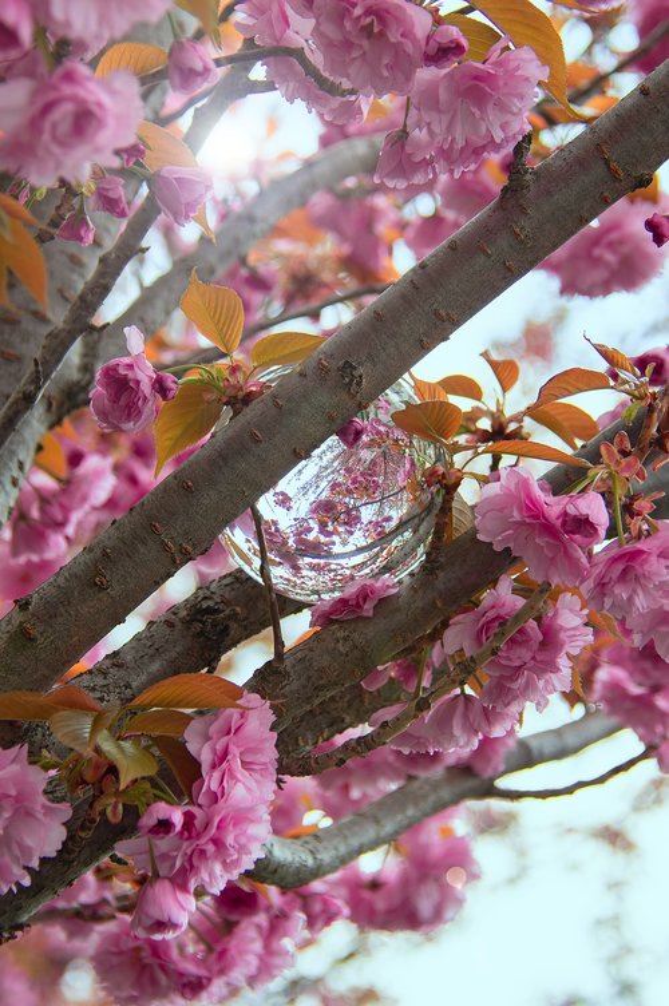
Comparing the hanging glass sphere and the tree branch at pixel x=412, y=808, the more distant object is the tree branch.
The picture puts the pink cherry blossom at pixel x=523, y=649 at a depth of 65.3 cm.
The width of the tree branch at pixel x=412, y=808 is 2.4 cm.
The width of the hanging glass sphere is 10.5 cm.
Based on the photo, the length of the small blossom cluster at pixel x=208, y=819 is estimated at 10.4 cm.
